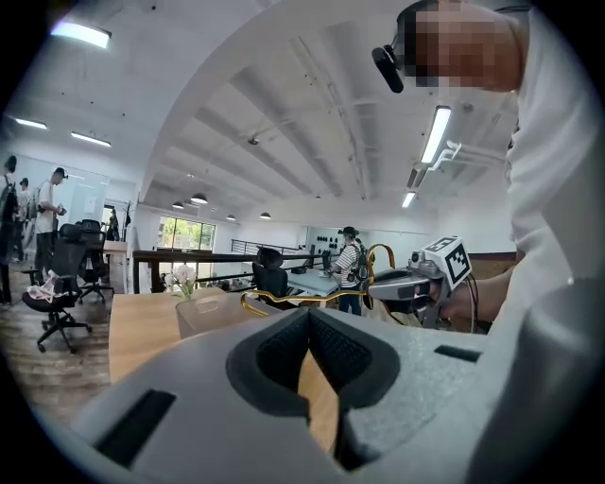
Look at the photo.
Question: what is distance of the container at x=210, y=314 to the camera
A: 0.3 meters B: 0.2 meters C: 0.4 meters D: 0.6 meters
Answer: C

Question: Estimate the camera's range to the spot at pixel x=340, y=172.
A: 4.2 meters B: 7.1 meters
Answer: A

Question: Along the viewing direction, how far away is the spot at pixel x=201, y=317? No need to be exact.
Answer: 0.4 meters

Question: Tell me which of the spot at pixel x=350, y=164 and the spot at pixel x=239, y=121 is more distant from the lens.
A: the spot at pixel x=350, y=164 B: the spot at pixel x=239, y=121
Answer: A

